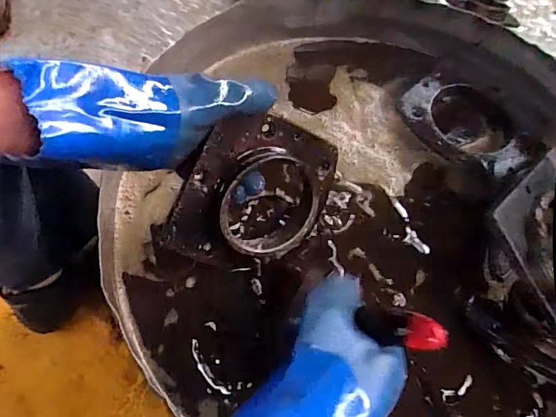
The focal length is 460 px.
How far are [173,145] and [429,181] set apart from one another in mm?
294

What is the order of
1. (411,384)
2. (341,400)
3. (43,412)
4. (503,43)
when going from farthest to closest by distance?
(43,412) > (503,43) > (411,384) > (341,400)

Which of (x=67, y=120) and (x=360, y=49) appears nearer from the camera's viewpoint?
(x=67, y=120)

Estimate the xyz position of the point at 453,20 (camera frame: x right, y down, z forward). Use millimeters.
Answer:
(208, -224, 547)

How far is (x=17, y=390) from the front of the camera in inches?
25.64

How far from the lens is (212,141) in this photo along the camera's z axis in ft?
1.238

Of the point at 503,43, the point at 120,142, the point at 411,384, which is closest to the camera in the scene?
the point at 120,142

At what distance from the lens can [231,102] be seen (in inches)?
13.63

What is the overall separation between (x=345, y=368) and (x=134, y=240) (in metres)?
0.253

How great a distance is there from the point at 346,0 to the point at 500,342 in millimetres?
397

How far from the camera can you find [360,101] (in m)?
0.544

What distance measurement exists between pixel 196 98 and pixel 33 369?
53.9cm

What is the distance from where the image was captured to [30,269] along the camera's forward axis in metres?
0.561

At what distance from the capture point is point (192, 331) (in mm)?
419

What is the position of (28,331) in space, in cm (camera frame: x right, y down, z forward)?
(-36.8, 18.1, 68.0)

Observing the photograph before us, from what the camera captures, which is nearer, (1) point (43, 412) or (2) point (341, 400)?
(2) point (341, 400)

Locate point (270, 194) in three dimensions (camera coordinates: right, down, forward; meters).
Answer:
(-0.008, -0.015, 0.480)

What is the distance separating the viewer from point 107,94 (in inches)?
11.65

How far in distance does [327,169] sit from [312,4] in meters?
0.216

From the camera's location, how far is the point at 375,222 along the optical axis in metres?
0.475

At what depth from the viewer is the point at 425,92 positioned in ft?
1.729

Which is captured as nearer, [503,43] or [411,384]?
[411,384]

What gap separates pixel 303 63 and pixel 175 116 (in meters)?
0.306
